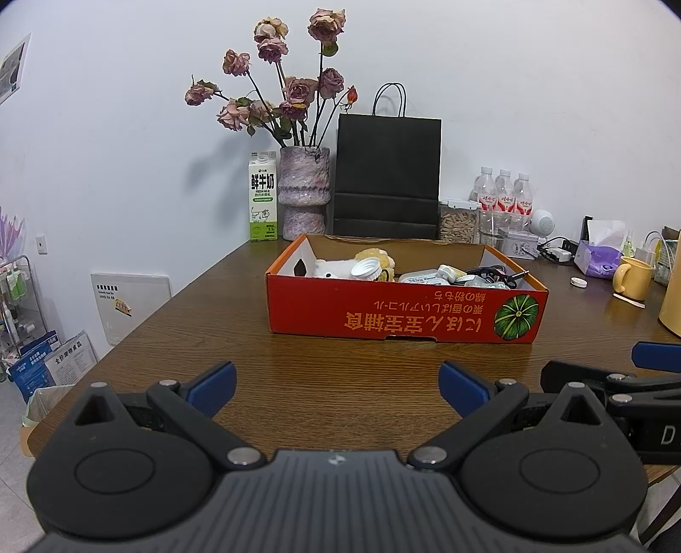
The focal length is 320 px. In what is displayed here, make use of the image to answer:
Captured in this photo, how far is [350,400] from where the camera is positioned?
26.1 centimetres

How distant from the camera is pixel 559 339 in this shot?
0.346 m

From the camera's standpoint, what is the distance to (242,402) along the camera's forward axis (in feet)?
0.824

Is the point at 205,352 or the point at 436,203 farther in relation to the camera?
the point at 436,203

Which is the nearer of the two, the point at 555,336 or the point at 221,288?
the point at 555,336

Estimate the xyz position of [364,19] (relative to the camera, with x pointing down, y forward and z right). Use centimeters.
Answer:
(-75.4, 66.5, 7.4)

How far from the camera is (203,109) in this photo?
793 mm

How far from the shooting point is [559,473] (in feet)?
0.143

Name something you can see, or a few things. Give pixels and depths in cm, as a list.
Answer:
- red cardboard box [407,311]: 33.1 cm
- white cap [365,269]: 41.8 cm
- wooden tabletop [332,374]: 29.4 cm

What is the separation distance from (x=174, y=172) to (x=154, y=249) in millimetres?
273

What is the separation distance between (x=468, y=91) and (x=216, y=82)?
28.86 inches

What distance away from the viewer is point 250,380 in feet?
0.923

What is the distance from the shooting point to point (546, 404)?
0.266 feet

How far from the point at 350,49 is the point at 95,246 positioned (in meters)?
1.141

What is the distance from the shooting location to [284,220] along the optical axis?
839mm

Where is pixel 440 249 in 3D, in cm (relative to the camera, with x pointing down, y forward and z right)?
(-6.2, 53.1, 17.8)

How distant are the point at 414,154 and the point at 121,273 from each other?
3.549 ft

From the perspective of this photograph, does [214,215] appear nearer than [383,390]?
No
